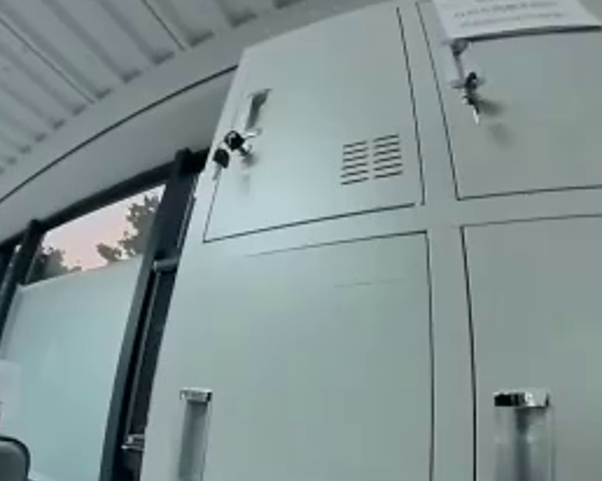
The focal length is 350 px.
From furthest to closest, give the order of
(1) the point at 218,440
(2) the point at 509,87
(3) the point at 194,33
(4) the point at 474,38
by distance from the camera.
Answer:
(3) the point at 194,33 > (4) the point at 474,38 > (2) the point at 509,87 > (1) the point at 218,440

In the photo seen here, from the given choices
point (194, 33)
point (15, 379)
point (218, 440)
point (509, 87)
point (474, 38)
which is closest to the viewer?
point (218, 440)

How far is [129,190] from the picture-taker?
84.59 inches

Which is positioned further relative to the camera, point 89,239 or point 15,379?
point 89,239

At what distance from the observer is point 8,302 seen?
226.7cm

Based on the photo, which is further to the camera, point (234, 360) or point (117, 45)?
point (117, 45)

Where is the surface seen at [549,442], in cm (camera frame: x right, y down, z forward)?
(17.2, 13.1, 18.3)

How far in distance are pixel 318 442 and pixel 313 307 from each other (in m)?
0.119

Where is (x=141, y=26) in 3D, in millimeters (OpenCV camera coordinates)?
(-785, -1087, 1628)

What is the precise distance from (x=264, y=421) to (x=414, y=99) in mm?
385

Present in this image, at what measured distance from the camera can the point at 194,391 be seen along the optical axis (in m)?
0.320

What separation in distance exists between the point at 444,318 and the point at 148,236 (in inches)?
64.39

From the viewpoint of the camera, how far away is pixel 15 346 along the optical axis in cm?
200.2

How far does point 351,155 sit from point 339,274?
14.8cm

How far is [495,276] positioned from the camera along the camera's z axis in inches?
10.28

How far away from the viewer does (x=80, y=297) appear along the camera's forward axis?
6.094ft

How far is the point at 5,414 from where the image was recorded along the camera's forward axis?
3.330 ft

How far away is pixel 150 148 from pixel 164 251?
2.309ft

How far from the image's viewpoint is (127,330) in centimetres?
139.8

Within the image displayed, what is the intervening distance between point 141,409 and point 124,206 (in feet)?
4.346

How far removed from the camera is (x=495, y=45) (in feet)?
1.332

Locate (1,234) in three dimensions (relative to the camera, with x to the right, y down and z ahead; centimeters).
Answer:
(-284.8, -18.2, 286.4)

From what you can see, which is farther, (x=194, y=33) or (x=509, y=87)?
(x=194, y=33)
